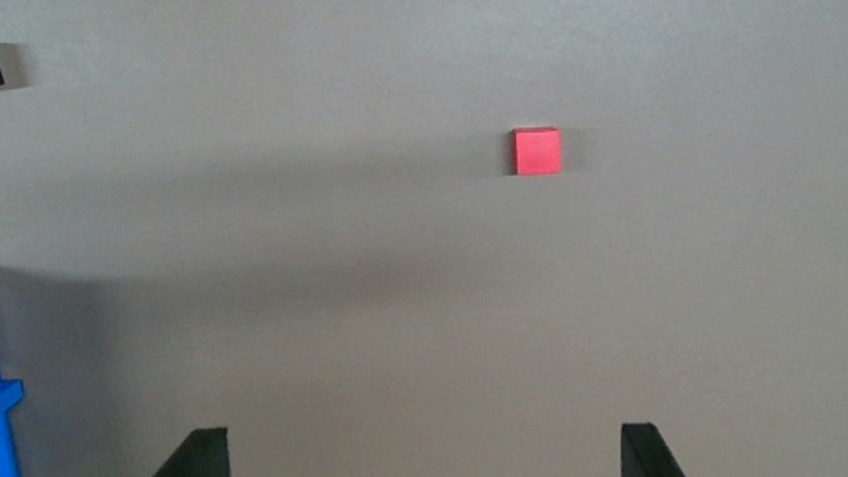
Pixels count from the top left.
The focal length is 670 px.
the red cube at (535, 148) left/right of gripper	right
gripper advance to level with the red cube at (535, 148)	388 millimetres
wrist cam up-down from the tool axis to the red cube at (535, 148)	up by 53 millimetres
